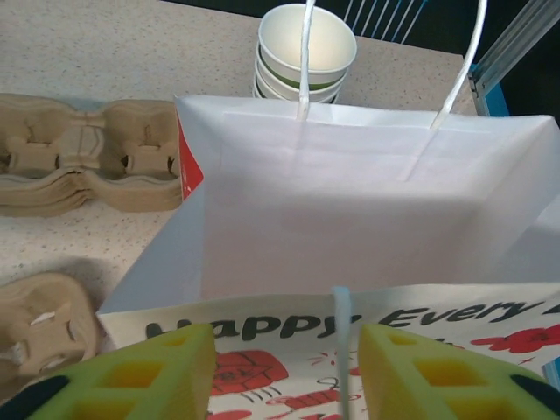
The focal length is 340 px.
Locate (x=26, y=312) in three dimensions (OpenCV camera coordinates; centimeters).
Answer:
(-23.9, 9.3, 31.9)

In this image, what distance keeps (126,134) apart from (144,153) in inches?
1.03

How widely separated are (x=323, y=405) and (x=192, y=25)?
1.834 ft

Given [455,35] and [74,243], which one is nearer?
[74,243]

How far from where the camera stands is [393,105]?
1.731 ft

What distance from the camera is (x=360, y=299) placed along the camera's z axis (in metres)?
0.11

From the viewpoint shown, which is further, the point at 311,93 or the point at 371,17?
the point at 371,17

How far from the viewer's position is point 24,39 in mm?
469

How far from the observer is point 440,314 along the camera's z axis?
0.12 meters

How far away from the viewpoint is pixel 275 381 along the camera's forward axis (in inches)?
5.35

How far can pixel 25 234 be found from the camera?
36.1 centimetres

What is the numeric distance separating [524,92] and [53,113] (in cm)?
66.3

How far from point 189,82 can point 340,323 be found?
0.47 meters

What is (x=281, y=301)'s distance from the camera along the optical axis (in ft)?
0.33

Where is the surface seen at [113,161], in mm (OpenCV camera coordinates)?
(-166, -51, 337)

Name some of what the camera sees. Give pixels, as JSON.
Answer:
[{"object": "thin white handle strand", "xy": [341, 342]}]

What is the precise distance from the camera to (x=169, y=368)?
0.218ft

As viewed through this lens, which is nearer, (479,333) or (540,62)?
(479,333)
